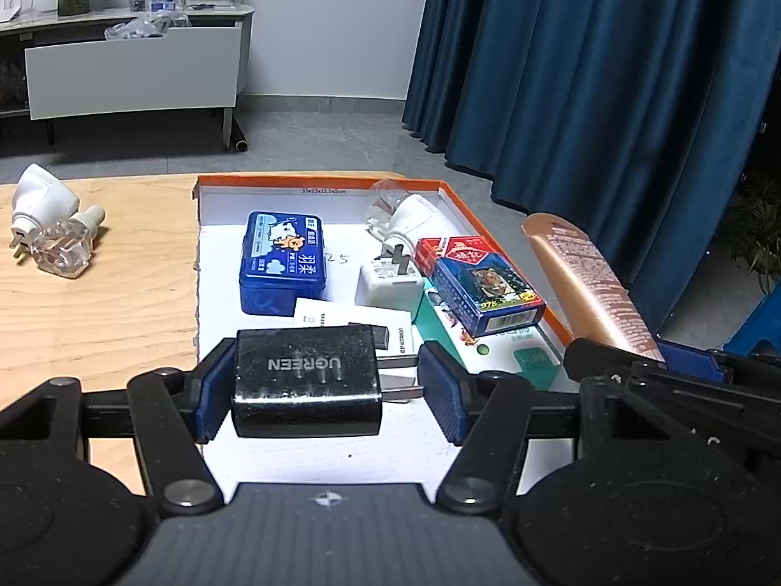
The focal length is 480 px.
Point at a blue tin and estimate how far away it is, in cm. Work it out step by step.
Pixel: (282, 247)
Edge pixels: (241, 262), (324, 266)
Span in pixels = sqrt((324 - 241)^2 + (266 - 262)^2) = 83 px
True span: about 5.8 cm
Depth = focal length * true span / span in pixels = 480 * 5.8 / 83 = 33.5 cm
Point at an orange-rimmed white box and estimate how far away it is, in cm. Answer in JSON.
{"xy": [409, 449], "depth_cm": 25.0}
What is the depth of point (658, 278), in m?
0.882
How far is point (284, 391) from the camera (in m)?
0.130
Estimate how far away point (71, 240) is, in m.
0.339
